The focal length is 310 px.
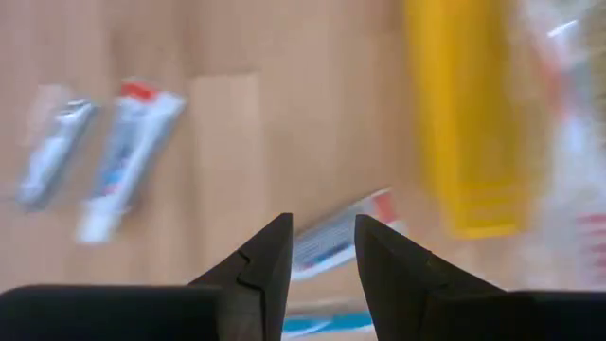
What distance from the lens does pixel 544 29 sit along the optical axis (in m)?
0.161

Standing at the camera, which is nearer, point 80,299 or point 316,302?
point 80,299

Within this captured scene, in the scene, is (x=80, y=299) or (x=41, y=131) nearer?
(x=80, y=299)

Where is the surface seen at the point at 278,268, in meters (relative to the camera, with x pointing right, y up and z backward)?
(-0.005, -0.023, -0.073)

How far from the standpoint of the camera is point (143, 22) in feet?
0.631

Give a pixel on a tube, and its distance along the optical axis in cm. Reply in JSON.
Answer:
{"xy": [332, 235], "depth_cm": 19.7}

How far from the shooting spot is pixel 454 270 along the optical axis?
6.6 centimetres

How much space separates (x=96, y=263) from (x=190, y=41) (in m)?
0.161

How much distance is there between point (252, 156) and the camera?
0.202 m

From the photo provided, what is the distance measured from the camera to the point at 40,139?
0.198 m

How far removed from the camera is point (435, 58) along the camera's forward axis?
0.149 m

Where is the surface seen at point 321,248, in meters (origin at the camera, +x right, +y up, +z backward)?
(0.013, -0.048, -0.194)

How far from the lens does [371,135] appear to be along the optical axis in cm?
20.1

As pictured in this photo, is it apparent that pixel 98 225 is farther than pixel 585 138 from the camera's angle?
Yes

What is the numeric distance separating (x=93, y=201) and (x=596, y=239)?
0.930 feet

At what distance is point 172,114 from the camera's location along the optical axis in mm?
193

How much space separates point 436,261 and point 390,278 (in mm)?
12

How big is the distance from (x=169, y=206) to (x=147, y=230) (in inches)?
0.90
